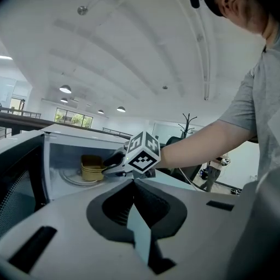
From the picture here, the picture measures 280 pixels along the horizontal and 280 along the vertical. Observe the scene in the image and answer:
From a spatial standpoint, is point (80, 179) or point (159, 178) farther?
point (159, 178)

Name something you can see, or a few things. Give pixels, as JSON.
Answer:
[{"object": "glass turntable", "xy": [74, 177]}]

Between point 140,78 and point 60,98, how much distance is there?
215.92 inches

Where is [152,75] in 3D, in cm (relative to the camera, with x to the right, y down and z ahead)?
(58.6, -268.3, 294.4)

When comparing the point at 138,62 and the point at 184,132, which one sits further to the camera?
the point at 138,62

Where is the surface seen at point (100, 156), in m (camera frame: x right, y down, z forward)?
(-0.230, 0.099, 0.445)

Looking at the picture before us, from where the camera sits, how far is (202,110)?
3225 millimetres

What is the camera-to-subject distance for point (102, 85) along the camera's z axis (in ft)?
12.50

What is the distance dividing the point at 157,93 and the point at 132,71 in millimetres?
1900

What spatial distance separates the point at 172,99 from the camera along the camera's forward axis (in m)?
4.03

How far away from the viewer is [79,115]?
5193 millimetres

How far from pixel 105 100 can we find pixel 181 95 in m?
5.00

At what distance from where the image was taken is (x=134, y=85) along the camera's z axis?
385.6cm

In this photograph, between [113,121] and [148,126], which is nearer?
[148,126]

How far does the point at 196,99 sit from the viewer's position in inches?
133.17

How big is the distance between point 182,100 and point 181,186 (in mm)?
4341

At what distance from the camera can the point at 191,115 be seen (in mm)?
3522

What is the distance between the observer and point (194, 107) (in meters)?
3.43
